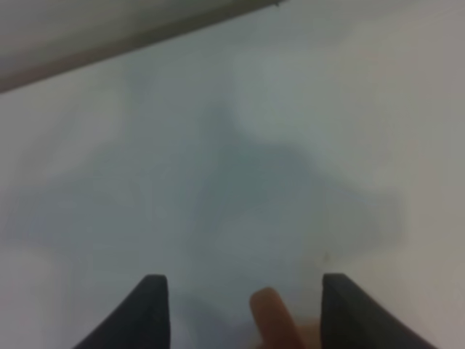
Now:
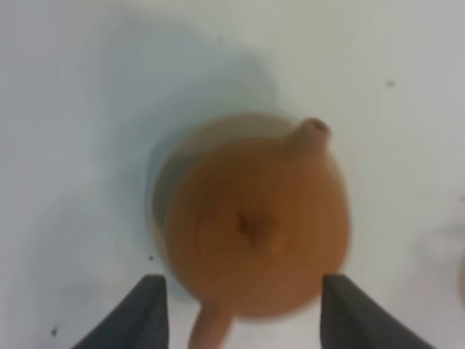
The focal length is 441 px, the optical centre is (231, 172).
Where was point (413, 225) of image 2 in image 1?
out of view
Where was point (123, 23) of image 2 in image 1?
[214, 213]
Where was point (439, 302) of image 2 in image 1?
out of view
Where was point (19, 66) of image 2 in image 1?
[86, 232]
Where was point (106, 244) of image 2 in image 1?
out of view
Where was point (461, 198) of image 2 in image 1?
out of view
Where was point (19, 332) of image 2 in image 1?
out of view
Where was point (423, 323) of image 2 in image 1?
out of view
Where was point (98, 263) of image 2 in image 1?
out of view
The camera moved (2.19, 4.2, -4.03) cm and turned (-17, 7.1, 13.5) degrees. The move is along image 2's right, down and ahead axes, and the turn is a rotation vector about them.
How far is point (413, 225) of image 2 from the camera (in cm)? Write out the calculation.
Same point in image 1: out of view, so can't triangulate
Depth ≈ 25.1 cm
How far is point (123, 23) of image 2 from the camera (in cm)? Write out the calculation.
Same point in image 1: (214, 213)
Lens distortion: small
Without the rotation = (214, 213) rotated by (17, -7.1, -13.5) degrees = (153, 91)
Parallax in y = 91 − 23 = 68 px
Pixels from centre = 91 − 172 = -81 px
Depth = (focal length × move down − pixels from centre × move ahead) ÷ parallax = (441 × 4.2 − (-81) × (-4.03)) ÷ 68 = (1852.2 − 326.43) ÷ 68 = 1525.77 ÷ 68 = 22.4 cm
